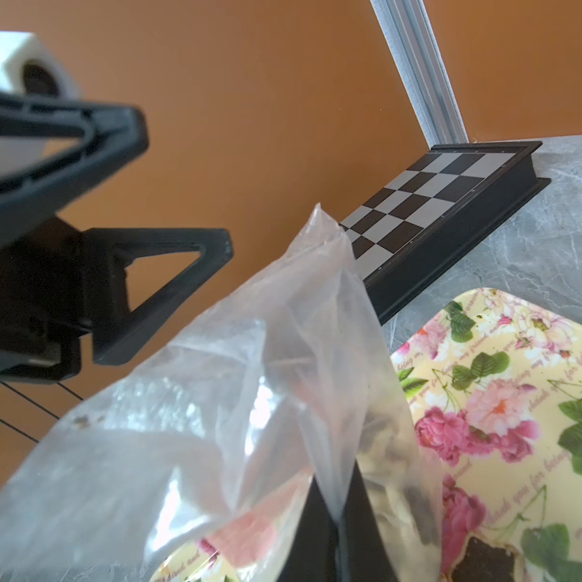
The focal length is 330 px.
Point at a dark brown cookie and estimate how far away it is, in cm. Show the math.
Pixel: (483, 560)
Edge pixels: (462, 559), (514, 559)
Apparent span = 514 - 462 = 52 px
True span: about 2.0 cm
Distance = focal length * true span / apparent span = 330 * 2.0 / 52 = 12.7 cm
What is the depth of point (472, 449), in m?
0.170
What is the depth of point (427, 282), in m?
0.289
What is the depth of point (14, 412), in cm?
40.2
